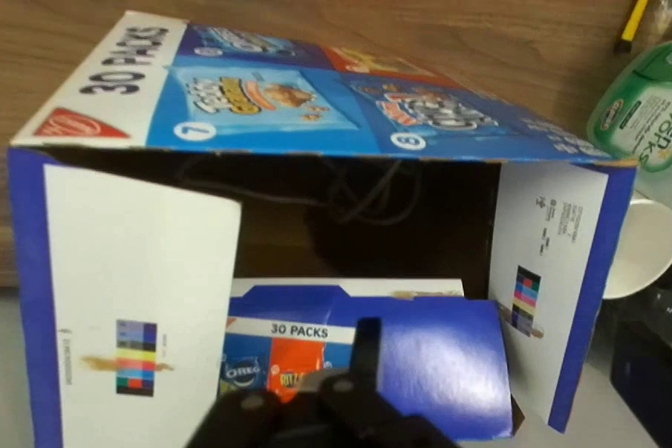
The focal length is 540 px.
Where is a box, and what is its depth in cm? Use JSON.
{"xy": [399, 177], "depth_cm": 46.0}
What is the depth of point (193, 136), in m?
0.192
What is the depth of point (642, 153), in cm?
40.4
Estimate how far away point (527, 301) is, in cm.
30.0
